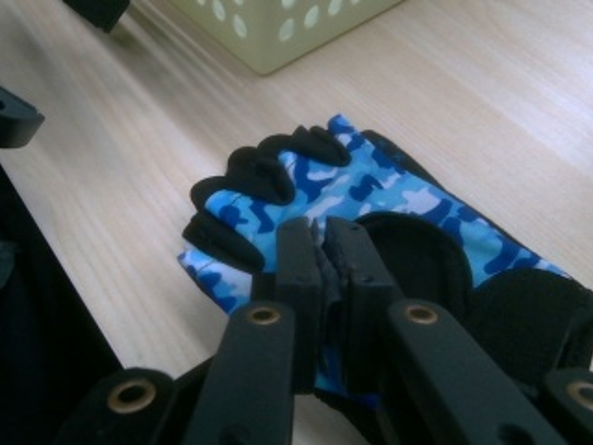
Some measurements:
- the blue camouflage glove near column 369, row 210 vs pixel column 52, row 50 farther: pixel column 52, row 50
- the blue camouflage glove near column 369, row 210 → pixel column 152, row 358 length (mm): 81
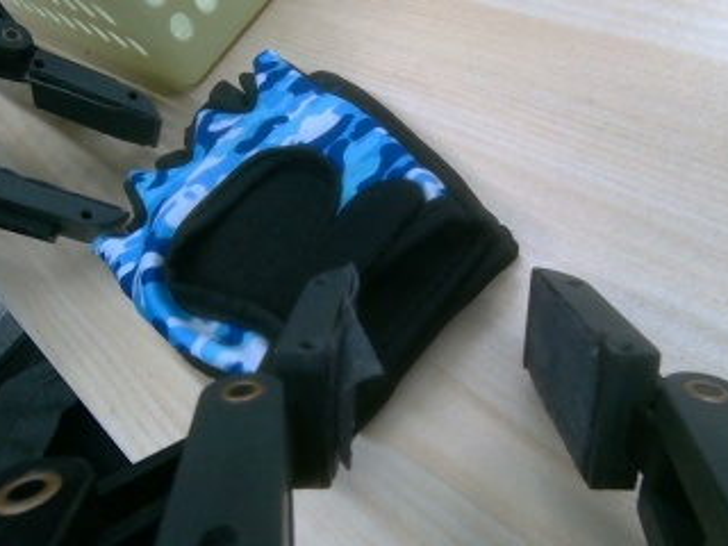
- the glove near column 292, row 194 vs pixel column 235, row 449 farther: glove near column 292, row 194
- the glove near column 292, row 194 → pixel column 585, row 149 length (mm): 84
